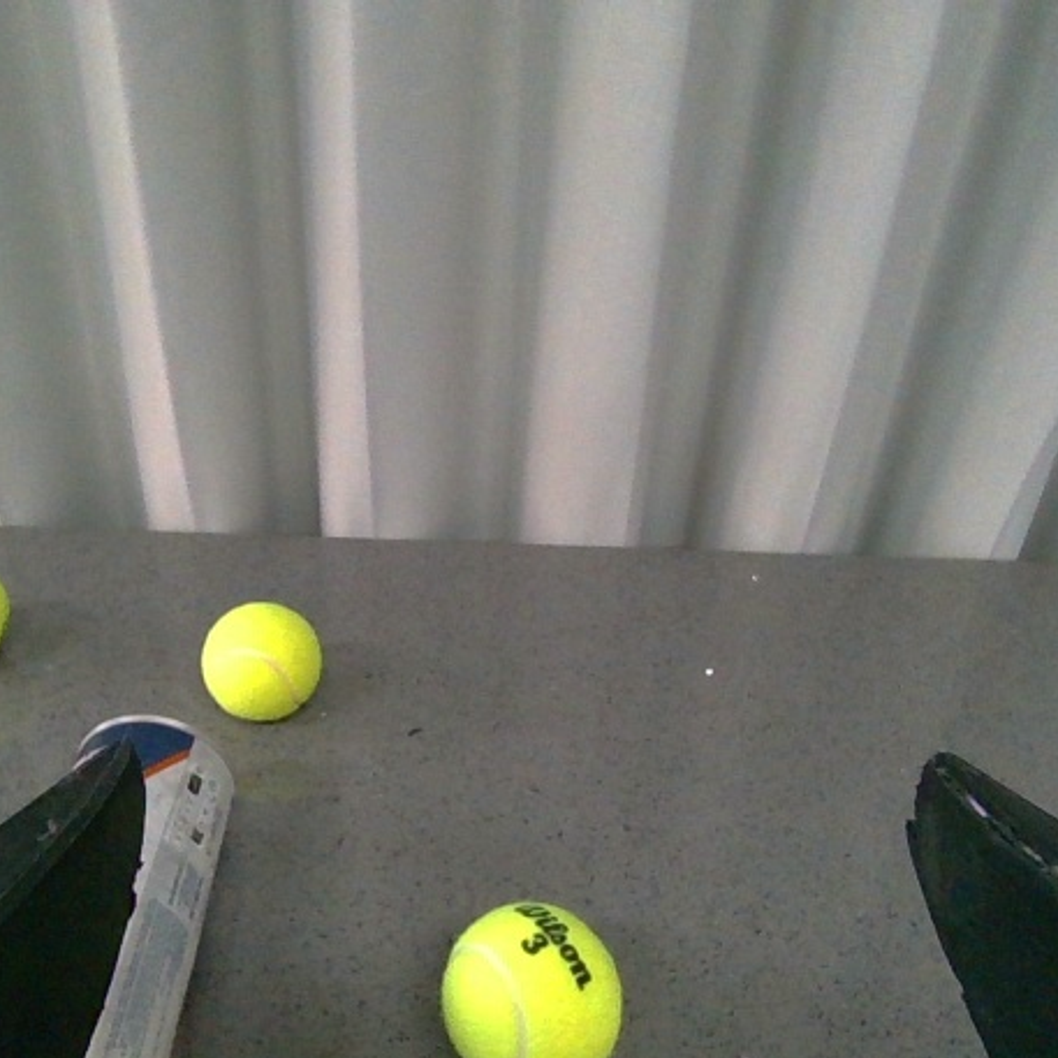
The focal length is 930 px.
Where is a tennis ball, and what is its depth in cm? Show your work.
Position in the image: (531, 998)
Edges: (441, 1000), (621, 1000)
Size in the image = 621 − 441 = 180 px
True size ≈ 6.6 cm
Depth = focal length × true size / size in the image = 930 × 6.6 / 180 = 34.1 cm
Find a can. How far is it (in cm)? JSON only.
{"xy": [156, 890], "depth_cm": 35.1}
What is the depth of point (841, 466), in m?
0.702
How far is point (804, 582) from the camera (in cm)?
69.0
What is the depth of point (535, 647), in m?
0.607
